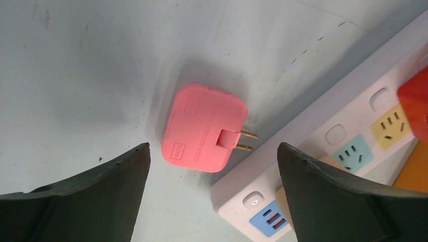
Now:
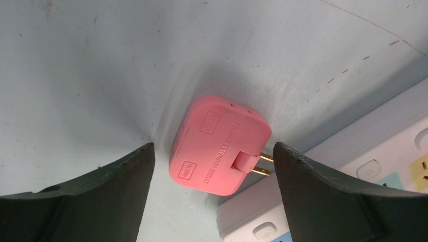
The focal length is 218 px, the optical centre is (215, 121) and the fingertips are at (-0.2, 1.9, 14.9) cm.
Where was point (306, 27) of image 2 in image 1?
[264, 17]
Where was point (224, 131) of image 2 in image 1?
[205, 112]
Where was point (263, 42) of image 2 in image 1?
[230, 33]
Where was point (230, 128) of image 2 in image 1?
[210, 109]
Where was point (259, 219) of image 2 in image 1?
[247, 188]
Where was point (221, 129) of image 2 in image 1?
[203, 111]
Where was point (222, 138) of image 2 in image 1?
[205, 118]
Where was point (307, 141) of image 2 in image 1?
[283, 116]
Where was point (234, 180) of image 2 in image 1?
[220, 156]
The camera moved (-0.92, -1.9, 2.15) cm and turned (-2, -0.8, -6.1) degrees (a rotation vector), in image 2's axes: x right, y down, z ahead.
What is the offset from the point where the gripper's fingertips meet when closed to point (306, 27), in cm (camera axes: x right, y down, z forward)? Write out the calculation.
In image 1: (264, 17)
Lens distortion: small
Without the rotation = (264, 17) rotated by (2, 0.8, 6.1) degrees = (279, 13)
Disparity in x = 279 - 306 = -27 px
Pixels from centre = 279 - 215 = 64 px
Depth = (focal length * move right - pixels from centre * move ahead) / disparity = (218 * (-0.92) - 64 * 2.15) / (-27) = (-200.56 - 137.6) / (-27) = -338.16 / (-27) = 12.5 cm
Right of the camera = (x - centre x) * depth / focal length = (306 - 215) * 12.5 / 218 = 5.2 cm
Down from the camera = (y - centre y) * depth / focal length = (27 - 121) * 12.5 / 218 = -5.4 cm
From the fingertips = (right, down, depth) - fingertips = (5.2, -5.4, 12.5) - (-0.2, 1.9, 14.9) = (5.4, -7.3, -2.4) cm
Between the fingers? no
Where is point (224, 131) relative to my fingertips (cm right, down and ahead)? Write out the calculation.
In image 1: (205, 112)
Lens distortion: small
Without the rotation = (205, 112) rotated by (2, 0.8, 6.1) degrees = (209, 104)
Disparity in y = 104 - 131 = -27 px
Pixels from centre = 104 - 121 = -17 px
Depth = (focal length * move down - pixels from centre * move ahead) / disparity = (218 * (-1.9) - (-17) * 2.15) / (-27) = (-414.2 - (-36.55)) / (-27) = -377.65 / (-27) = 14.0 cm
Right of the camera = (x - centre x) * depth / focal length = (224 - 215) * 14.0 / 218 = 0.6 cm
Down from the camera = (y - centre y) * depth / focal length = (131 - 121) * 14.0 / 218 = 0.6 cm
From the fingertips = (right, down, depth) - fingertips = (0.6, 0.6, 14.0) - (-0.2, 1.9, 14.9) = (0.8, -1.3, -0.9) cm
Between the fingers? maybe
